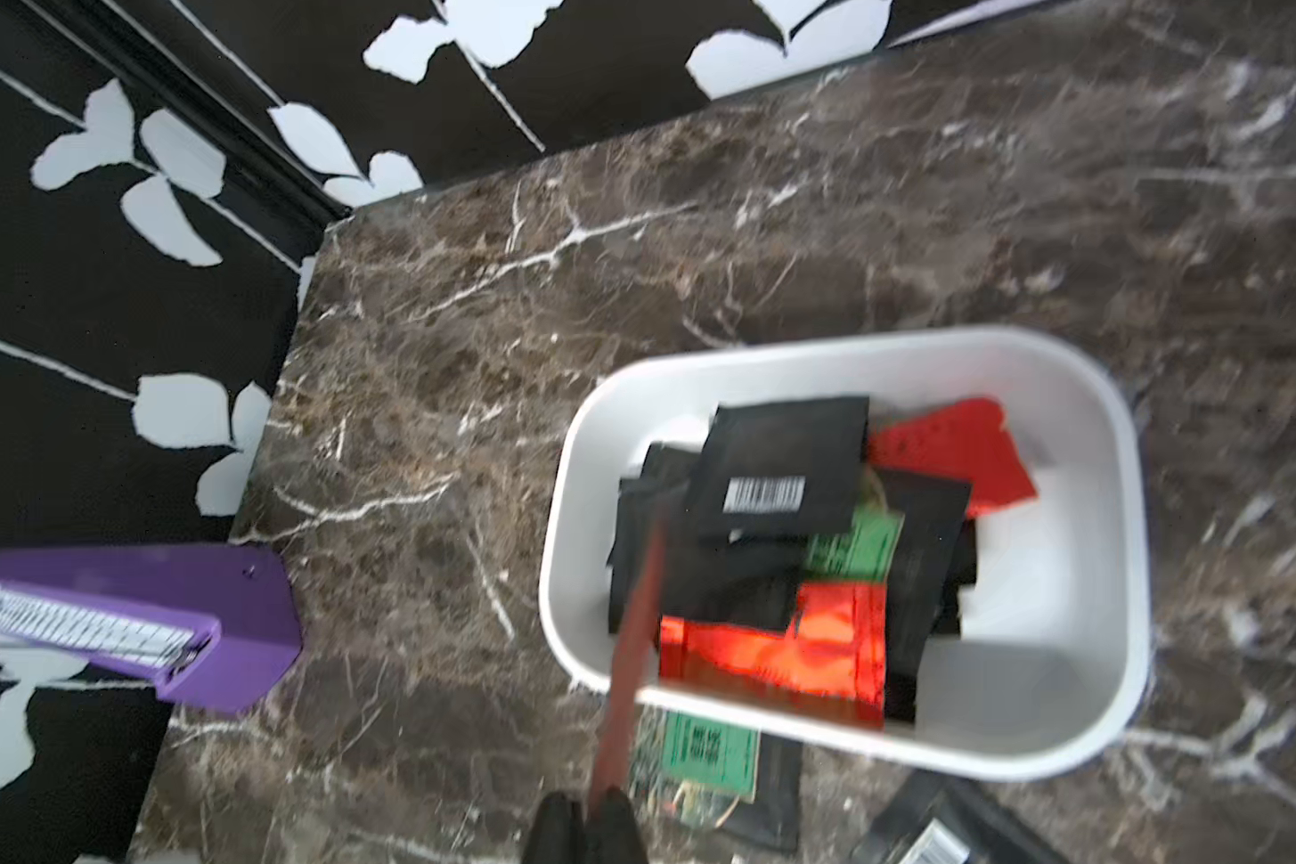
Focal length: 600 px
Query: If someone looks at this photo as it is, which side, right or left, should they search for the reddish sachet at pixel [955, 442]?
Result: Right
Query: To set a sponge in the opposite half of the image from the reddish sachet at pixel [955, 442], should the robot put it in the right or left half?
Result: Left
